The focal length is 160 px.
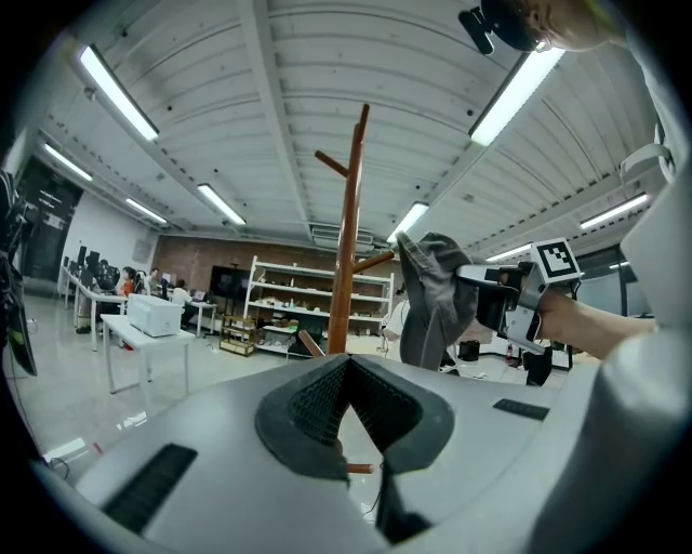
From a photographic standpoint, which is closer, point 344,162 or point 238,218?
point 344,162

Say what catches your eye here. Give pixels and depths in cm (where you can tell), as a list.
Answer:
- stand (348, 239): 27.6 cm
- cap (433, 298)

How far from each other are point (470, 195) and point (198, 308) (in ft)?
18.80

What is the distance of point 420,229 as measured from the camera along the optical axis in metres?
3.00

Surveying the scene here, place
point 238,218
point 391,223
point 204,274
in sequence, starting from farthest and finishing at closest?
point 204,274 > point 391,223 > point 238,218

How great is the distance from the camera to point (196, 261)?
11.445 feet

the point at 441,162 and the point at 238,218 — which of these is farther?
the point at 238,218

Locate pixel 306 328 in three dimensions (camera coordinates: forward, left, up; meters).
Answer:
(2.736, 0.708, -0.926)

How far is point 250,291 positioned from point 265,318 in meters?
0.69

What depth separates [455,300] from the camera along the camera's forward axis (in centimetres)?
23.2

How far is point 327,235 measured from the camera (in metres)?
3.25

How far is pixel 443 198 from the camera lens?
178.5 centimetres

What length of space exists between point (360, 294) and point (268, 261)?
2292 mm

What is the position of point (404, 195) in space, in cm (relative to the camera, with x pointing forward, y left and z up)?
(213.9, -83.2, 115.6)

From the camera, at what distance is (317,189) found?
2.24m

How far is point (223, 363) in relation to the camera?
6.694ft

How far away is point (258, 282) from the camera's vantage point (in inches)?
123.88

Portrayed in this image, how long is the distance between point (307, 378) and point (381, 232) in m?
3.49
